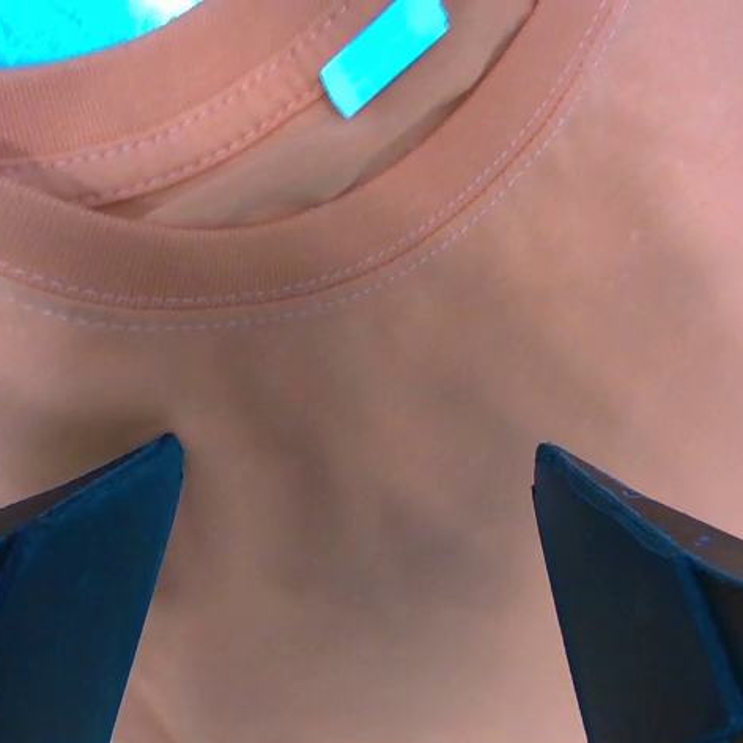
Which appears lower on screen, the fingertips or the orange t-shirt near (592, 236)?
the fingertips
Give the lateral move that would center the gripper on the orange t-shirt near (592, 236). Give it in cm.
6.1 centimetres to the right
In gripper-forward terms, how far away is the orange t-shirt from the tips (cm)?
around 5.1 centimetres
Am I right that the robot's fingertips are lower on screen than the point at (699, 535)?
no
